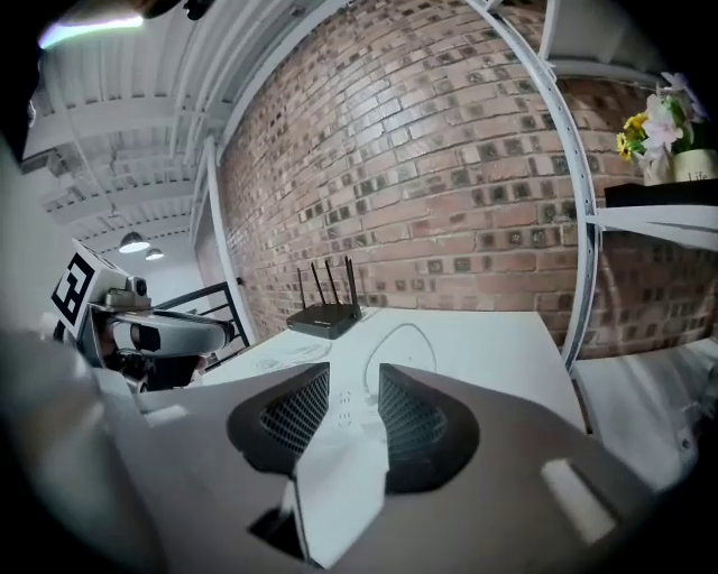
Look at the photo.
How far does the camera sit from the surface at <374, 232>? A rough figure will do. I'd estimate 23 inches.
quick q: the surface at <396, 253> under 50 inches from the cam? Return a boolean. true
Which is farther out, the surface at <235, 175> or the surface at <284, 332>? The surface at <235, 175> is the farther one.
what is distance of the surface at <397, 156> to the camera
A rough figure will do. Roughly 18 inches from the viewpoint.
